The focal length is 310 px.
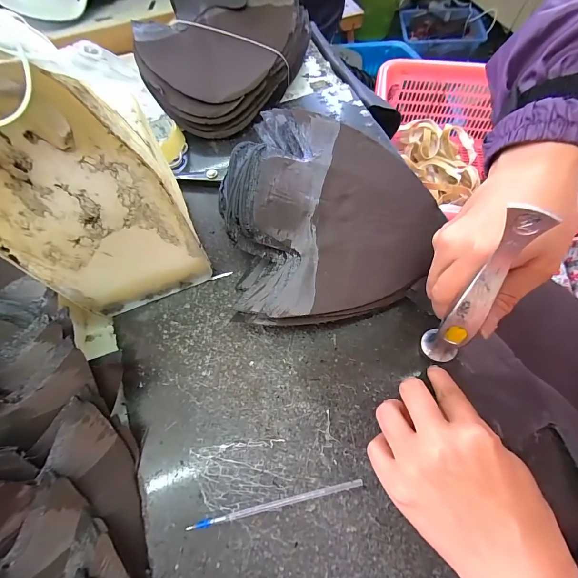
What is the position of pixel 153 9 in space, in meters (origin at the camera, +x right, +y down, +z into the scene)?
(-0.211, -0.435, 0.483)

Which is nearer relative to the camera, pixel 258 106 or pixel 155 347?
pixel 155 347

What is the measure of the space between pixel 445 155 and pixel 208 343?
0.604 m

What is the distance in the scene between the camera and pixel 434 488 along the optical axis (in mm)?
177

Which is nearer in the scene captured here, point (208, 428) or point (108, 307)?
point (208, 428)

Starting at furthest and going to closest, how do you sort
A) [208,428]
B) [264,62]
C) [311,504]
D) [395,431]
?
[264,62]
[208,428]
[311,504]
[395,431]

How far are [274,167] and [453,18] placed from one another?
2.253 m

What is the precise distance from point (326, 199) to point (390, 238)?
0.216 ft

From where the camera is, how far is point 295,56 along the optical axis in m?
0.400

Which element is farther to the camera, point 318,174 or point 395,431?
point 318,174

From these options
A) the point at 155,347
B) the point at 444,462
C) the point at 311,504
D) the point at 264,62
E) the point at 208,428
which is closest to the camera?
the point at 444,462

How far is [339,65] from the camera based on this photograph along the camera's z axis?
0.461 m

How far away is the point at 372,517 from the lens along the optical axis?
21.8cm

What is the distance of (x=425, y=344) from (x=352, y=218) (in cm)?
12.2

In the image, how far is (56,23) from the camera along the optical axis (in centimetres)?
45.0

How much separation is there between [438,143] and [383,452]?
0.595 metres

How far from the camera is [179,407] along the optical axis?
254 millimetres

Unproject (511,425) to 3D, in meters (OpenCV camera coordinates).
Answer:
(0.166, 0.102, 0.232)

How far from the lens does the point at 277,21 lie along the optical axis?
14.64 inches

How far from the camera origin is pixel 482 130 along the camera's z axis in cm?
73.4

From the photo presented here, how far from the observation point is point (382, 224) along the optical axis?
0.900ft

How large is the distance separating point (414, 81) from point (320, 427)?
742 millimetres

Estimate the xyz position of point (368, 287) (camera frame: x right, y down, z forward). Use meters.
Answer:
(0.065, -0.001, 0.254)
